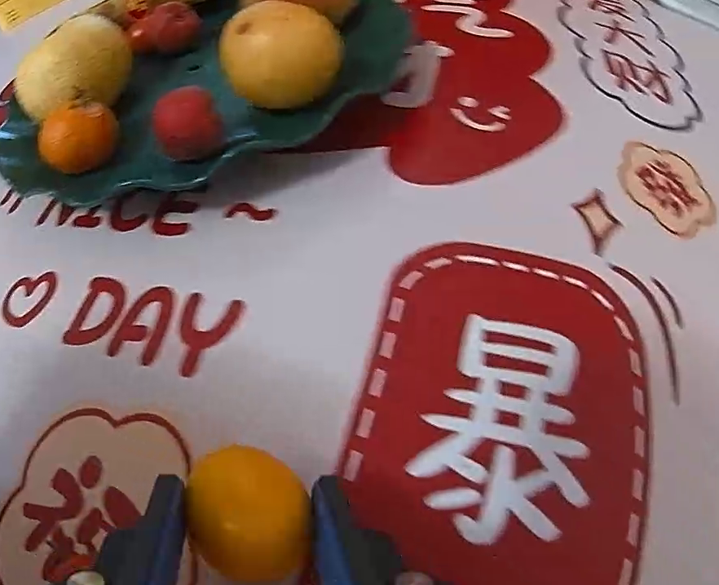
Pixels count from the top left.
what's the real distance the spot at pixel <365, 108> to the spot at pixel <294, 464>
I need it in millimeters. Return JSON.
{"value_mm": 167}
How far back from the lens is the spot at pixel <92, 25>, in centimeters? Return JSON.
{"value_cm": 21.3}
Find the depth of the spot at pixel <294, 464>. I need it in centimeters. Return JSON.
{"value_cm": 13.6}
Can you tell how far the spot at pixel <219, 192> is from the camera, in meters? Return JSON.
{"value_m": 0.203}
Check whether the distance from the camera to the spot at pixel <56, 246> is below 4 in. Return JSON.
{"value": false}
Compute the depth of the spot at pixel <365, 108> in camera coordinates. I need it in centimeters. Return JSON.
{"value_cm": 22.8}
